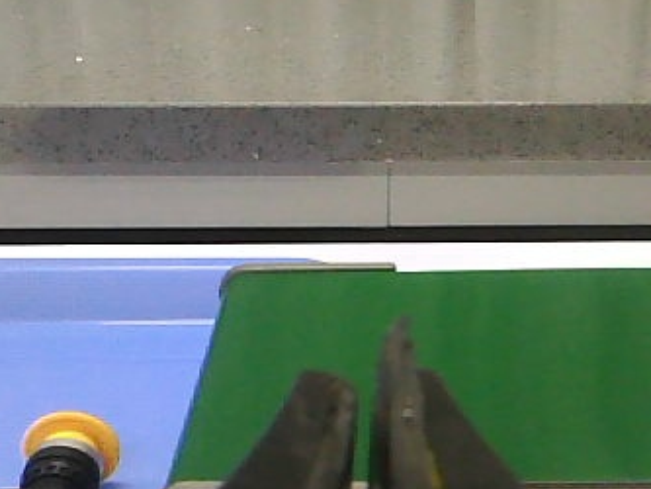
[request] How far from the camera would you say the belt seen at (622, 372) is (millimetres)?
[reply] 360 mm
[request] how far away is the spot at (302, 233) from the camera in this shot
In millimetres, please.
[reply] 635 mm
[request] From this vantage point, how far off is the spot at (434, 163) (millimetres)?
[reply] 605 mm
